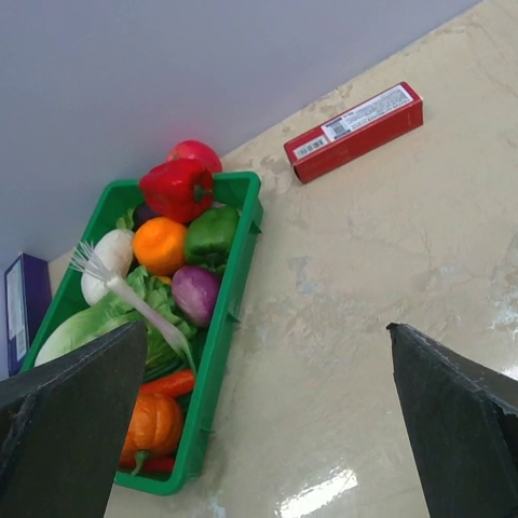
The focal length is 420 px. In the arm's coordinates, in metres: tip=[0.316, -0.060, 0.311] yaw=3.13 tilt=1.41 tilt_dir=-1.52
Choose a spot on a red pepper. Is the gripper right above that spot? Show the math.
Red pepper: at (177, 188)
Spot straight below the gripper: (380, 449)
Error right in the picture ~ -0.192 m
Error up in the picture ~ 0.279 m
Picture right, in the arm's axes = (cos(yaw), sin(yaw)) = (cos(3.13), sin(3.13)) = (-1.000, 0.012)
Picture up, in the arm's axes = (-sin(yaw), cos(yaw)) = (-0.012, -1.000)
Move = error right * picture right + error up * picture up = -0.192 * (-1.000, 0.012) + 0.279 * (-0.012, -1.000) = (0.189, -0.281) m
Target = tip + move = (0.316, -0.060) + (0.189, -0.281) = (0.505, -0.341) m
Distance to move = sqrt(0.189**2 + (-0.281)**2) = 0.339 m
Lined up (within 0.02 m)? 0.339 >= 0.02, so no
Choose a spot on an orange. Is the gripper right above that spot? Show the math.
Orange: at (160, 237)
Spot straight below the gripper: (380, 449)
Error right in the picture ~ -0.238 m
Error up in the picture ~ 0.246 m
Picture right, in the arm's axes = (cos(yaw), sin(yaw)) = (cos(3.13), sin(3.13)) = (-1.000, 0.012)
Picture up, in the arm's axes = (-sin(yaw), cos(yaw)) = (-0.012, -1.000)
Move = error right * picture right + error up * picture up = -0.238 * (-1.000, 0.012) + 0.246 * (-0.012, -1.000) = (0.235, -0.249) m
Target = tip + move = (0.316, -0.060) + (0.235, -0.249) = (0.551, -0.309) m
Distance to move = sqrt(0.235**2 + (-0.249)**2) = 0.342 m
Lined up (within 0.02 m)? 0.342 >= 0.02, so no
